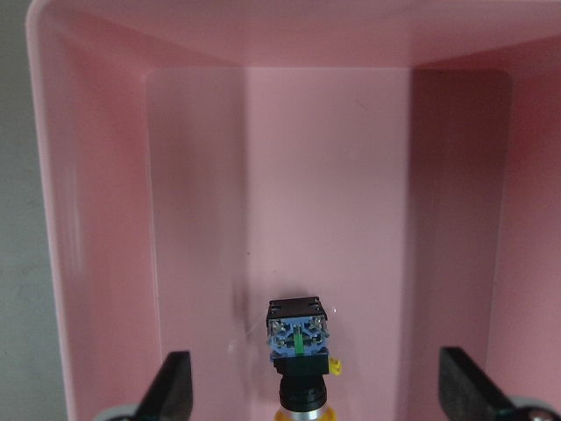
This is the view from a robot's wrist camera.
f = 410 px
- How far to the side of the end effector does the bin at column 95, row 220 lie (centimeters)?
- Roughly 9.4 cm left for the bin at column 95, row 220.
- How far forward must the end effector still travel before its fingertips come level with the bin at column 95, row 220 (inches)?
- 0.9 in ahead.
